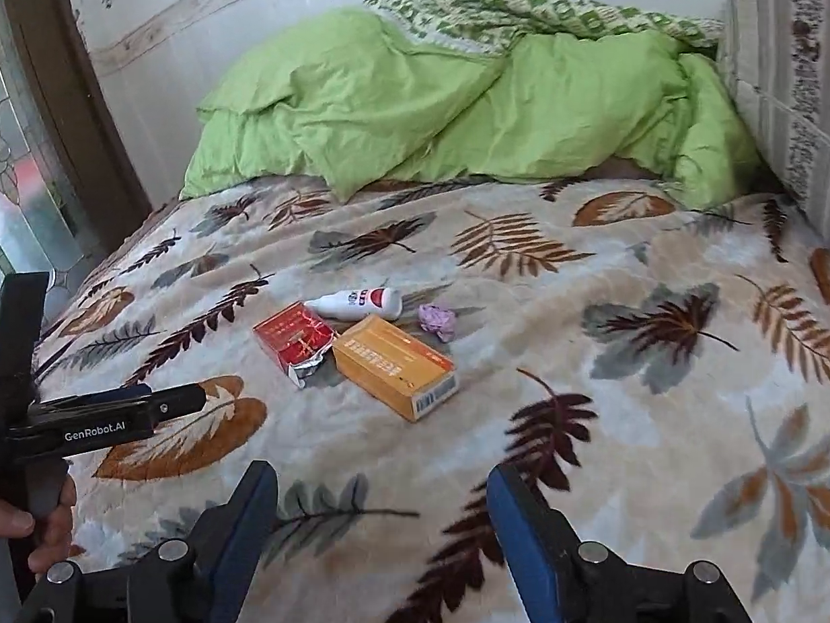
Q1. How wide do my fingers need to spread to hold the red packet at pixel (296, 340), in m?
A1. 0.058 meters

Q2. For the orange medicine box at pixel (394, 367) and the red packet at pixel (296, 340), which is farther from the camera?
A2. the red packet

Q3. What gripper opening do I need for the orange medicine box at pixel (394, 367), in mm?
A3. 53 millimeters

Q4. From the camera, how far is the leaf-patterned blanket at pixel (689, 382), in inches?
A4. 9.9 inches

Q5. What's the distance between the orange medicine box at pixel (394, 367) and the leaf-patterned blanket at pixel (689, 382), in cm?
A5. 23.0 centimeters

